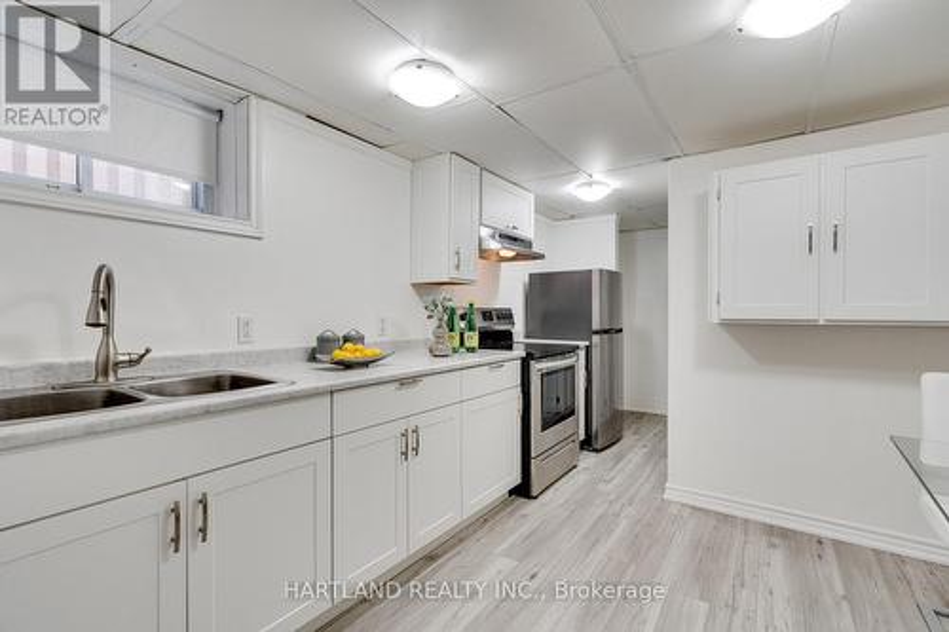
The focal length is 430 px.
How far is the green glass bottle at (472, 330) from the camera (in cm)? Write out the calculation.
Endpoints: (471, 302), (471, 352)
True size ≈ 33.3 cm
Size in pixels = 352 - 302 = 50 px
Distance = focal length * true size / size in pixels = 430 * 33.3 / 50 = 286.4 cm
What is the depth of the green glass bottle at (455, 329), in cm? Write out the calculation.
Endpoints: (451, 305), (456, 352)
True size ≈ 31.8 cm
Size in pixels = sqrt((456 - 451)^2 + (352 - 305)^2) = 47 px
Distance = focal length * true size / size in pixels = 430 * 31.8 / 47 = 290.9 cm
